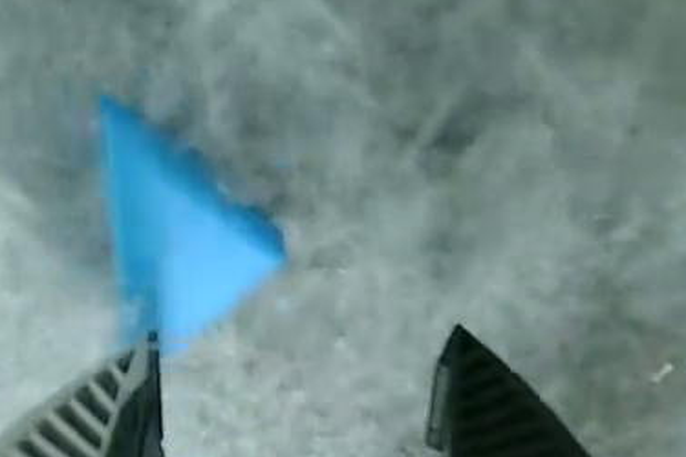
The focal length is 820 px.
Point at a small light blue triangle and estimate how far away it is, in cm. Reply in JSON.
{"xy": [183, 242], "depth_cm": 11.8}
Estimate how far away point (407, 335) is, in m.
0.14
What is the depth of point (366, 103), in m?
0.12
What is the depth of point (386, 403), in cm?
15.1
